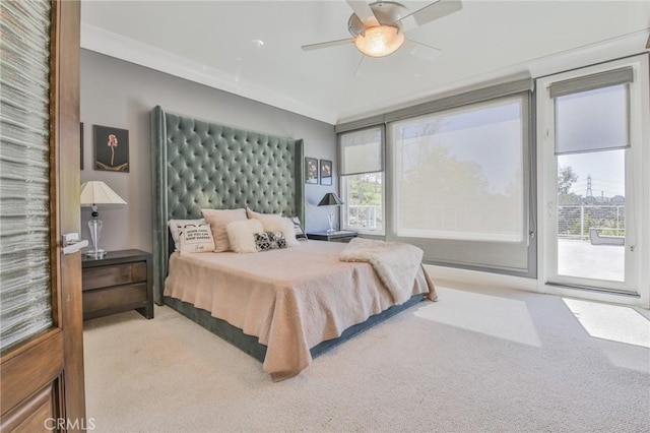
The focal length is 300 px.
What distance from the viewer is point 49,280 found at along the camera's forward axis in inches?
26.7

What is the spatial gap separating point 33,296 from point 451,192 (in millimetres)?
4388

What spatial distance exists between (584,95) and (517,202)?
1.36m

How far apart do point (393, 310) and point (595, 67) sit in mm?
3439

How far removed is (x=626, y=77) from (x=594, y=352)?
2.87m

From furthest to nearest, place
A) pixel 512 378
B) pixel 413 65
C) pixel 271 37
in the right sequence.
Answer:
pixel 413 65
pixel 271 37
pixel 512 378

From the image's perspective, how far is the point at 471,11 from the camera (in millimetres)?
2539

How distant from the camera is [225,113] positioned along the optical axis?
3.92 metres

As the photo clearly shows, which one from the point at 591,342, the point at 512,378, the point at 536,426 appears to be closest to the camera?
the point at 536,426

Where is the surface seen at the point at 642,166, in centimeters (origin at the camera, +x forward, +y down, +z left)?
(306, -52, -328)

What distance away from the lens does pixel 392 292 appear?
8.52 feet

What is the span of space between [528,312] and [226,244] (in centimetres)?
315

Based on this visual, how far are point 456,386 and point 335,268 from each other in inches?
42.1

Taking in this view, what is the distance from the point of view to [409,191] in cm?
470

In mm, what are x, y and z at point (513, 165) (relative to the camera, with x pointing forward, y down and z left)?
(3762, -652, -2395)

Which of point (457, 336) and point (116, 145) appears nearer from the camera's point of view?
point (457, 336)

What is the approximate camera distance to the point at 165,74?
3.36 metres

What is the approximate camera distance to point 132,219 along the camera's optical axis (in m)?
3.13

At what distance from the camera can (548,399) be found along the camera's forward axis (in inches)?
63.6

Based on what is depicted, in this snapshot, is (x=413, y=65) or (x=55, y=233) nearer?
(x=55, y=233)

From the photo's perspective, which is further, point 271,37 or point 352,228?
point 352,228

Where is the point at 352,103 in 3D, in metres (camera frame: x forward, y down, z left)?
(4.85, -1.86, -0.46)

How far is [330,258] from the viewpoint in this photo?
2734 mm
